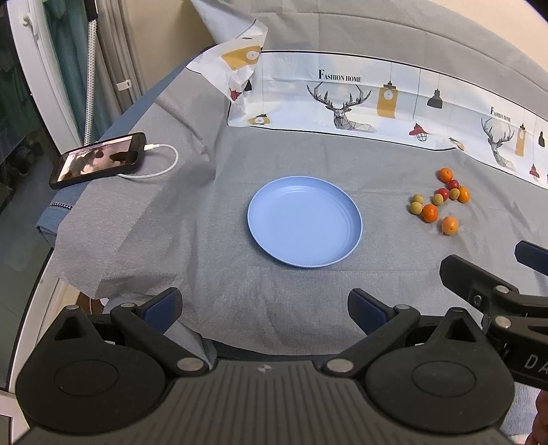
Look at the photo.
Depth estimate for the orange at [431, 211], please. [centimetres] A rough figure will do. Approximately 43cm.
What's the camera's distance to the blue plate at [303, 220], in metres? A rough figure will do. Depth: 0.44m.
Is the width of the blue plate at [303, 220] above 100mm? yes
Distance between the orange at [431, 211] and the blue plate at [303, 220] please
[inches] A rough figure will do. Roughly 10in in a straight line.
